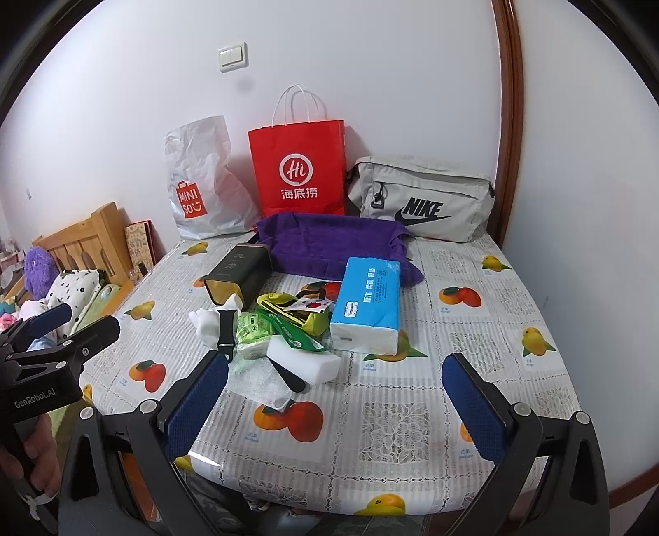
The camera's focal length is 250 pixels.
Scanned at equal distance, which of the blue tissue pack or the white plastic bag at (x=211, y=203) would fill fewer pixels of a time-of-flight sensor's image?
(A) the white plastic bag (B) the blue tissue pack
B
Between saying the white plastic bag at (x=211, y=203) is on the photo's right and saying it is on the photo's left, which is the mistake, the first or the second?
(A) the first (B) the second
A
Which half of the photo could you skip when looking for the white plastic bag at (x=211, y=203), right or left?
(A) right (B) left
A
